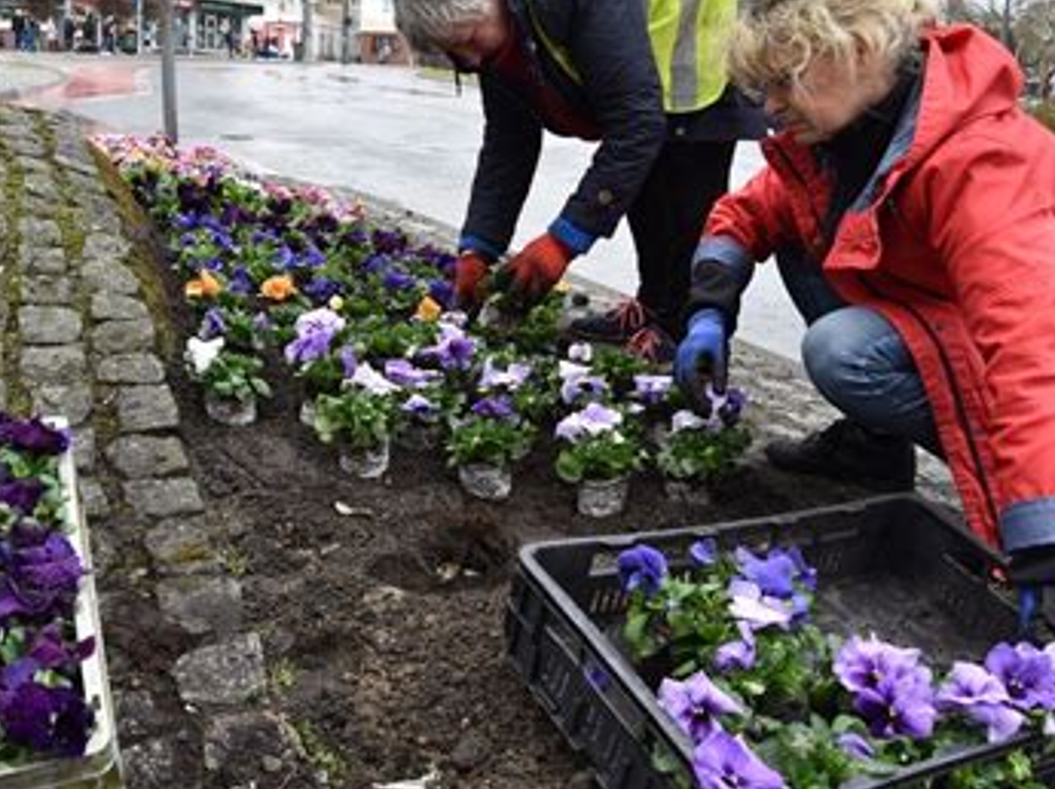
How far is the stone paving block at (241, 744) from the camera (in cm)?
183.5
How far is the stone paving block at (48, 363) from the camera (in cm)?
296.1
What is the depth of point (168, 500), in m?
2.553
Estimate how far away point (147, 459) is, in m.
2.695
